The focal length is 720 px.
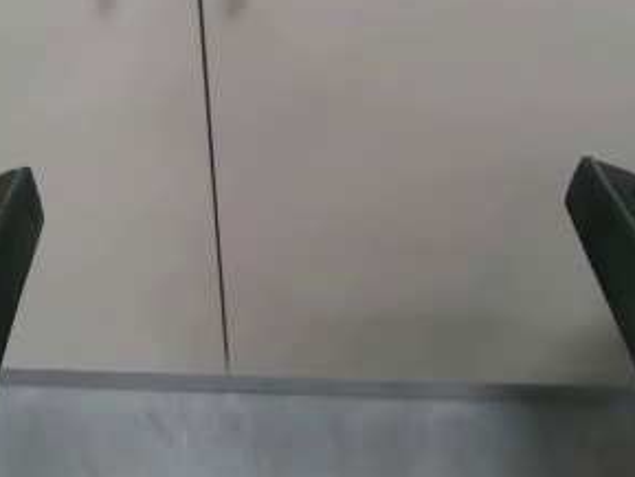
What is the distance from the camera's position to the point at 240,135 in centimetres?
50.5

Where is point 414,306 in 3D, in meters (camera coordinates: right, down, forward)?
(0.083, 0.060, 0.654)

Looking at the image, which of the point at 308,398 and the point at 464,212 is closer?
the point at 464,212

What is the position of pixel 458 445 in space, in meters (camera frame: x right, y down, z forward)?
(0.155, 0.233, 0.834)

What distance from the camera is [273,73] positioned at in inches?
18.44

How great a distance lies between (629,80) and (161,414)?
0.61 metres

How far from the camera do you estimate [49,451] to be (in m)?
0.80

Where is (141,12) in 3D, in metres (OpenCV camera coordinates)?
(-0.110, -0.140, 0.433)

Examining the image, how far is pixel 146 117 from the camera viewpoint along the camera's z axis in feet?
1.61

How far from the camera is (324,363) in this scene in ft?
2.35

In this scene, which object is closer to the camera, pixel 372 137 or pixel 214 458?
pixel 372 137

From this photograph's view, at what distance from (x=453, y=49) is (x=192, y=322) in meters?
0.35

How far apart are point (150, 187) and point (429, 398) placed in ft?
1.58

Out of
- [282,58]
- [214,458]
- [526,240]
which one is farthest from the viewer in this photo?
[214,458]

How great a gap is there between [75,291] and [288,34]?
32.2 centimetres

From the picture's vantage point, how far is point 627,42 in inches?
18.17

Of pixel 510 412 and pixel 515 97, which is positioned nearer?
pixel 515 97

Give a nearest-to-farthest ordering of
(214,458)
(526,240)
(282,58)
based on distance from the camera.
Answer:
(282,58), (526,240), (214,458)

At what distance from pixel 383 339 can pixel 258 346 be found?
119 millimetres

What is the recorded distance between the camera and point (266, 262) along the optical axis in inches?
23.81

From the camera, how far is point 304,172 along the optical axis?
0.53 metres

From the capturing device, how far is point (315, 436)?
32.81 inches
